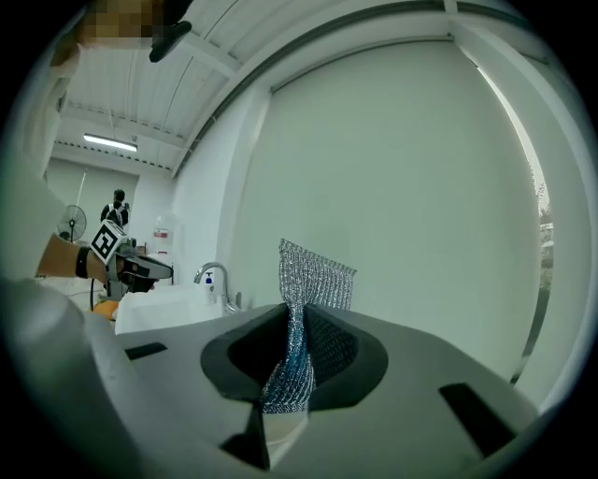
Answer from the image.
**Question:** What is the distance between the scrubber at (313, 276) and the point at (372, 129), measured point to point, in centimetres? Roughly is fine. Return JSON.
**Answer:** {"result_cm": 62}

**Question:** Estimate the camera's range to the point at (363, 128). Use centimetres. Roughly is fine. Return JSON.
**Answer:** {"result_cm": 46}

**Question:** What's the front-to-back distance from the scrubber at (313, 276) to the point at (217, 278), relative to the camera, in centimetres? Roughly is fine. Return JSON.
**Answer:** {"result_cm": 55}

**Question:** What's the 3D distance the point at (326, 209) to the point at (396, 240), in centimetres? Roughly is fine. Return JSON.
**Answer:** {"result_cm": 27}

